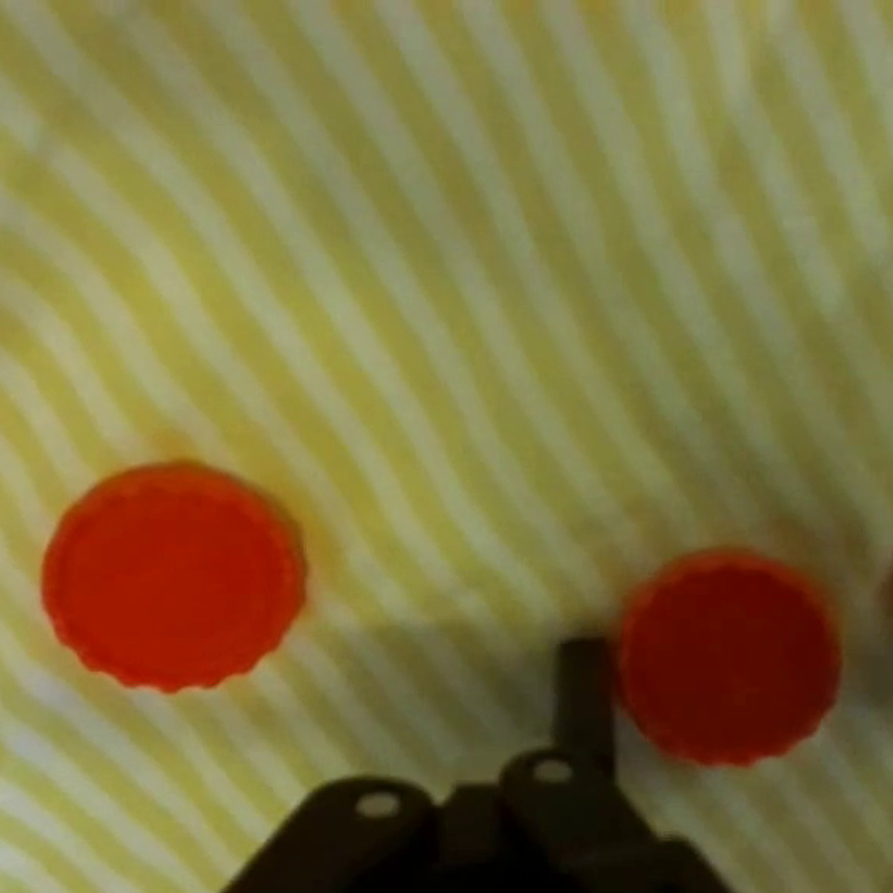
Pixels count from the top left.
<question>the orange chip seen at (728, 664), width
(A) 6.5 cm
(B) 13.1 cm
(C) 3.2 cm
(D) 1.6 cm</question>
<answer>(C)</answer>
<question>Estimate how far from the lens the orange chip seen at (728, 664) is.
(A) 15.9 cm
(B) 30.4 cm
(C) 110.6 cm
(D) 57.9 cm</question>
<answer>(A)</answer>
